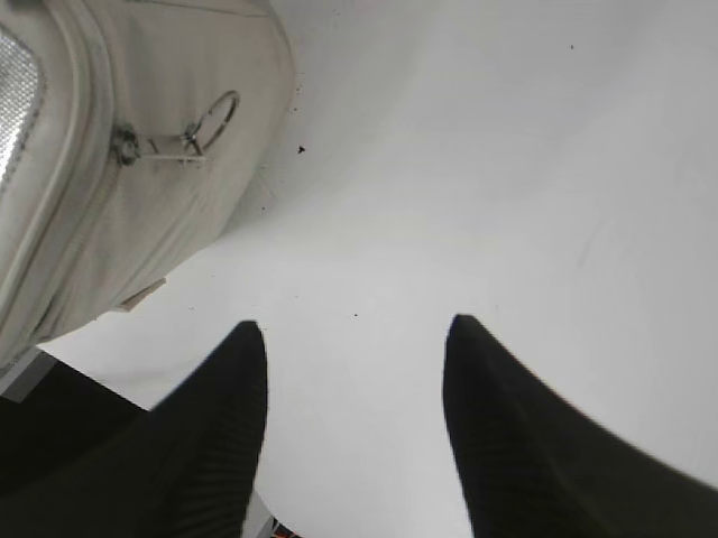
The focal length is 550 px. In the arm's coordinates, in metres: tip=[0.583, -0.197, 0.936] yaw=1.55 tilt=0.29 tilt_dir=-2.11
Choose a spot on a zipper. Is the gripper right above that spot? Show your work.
Zipper: pixel (168, 144)
Spot straight below the gripper: (429, 217)
Offset right in the picture ≈ -0.073 m
Offset up in the picture ≈ 0.040 m
Picture right, in the arm's axes = (cos(yaw), sin(yaw)) = (cos(1.55), sin(1.55)) = (0.021, 1.000)
Picture up, in the arm's axes = (-sin(yaw), cos(yaw)) = (-1.000, 0.021)
Move = offset right × picture right + offset up × picture up = -0.073 × (0.021, 1.000) + 0.040 × (-1.000, 0.021) = (-0.042, -0.072) m
New position = tip + move = (0.583, -0.197) + (-0.042, -0.072) = (0.541, -0.269) m
Distance to move = √((-0.042)² + (-0.072)²) = 0.083 m
Lined up (within 0.02 m)? 0.083 ≥ 0.02, so no
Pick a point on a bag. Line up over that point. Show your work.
Bag: pixel (101, 202)
Spot straight below the gripper: (429, 217)
Offset right in the picture ≈ -0.078 m
Offset up in the picture ≈ 0.027 m
Picture right, in the arm's axes = (cos(yaw), sin(yaw)) = (cos(1.55), sin(1.55)) = (0.021, 1.000)
Picture up, in the arm's axes = (-sin(yaw), cos(yaw)) = (-1.000, 0.021)
Move = offset right × picture right + offset up × picture up = -0.078 × (0.021, 1.000) + 0.027 × (-1.000, 0.021) = (-0.029, -0.077) m
New position = tip + move = (0.583, -0.197) + (-0.029, -0.077) = (0.554, -0.274) m
Distance to move = √((-0.029)² + (-0.077)²) = 0.082 m
Already lined up (within 0.02 m)? 0.082 ≥ 0.02, so no
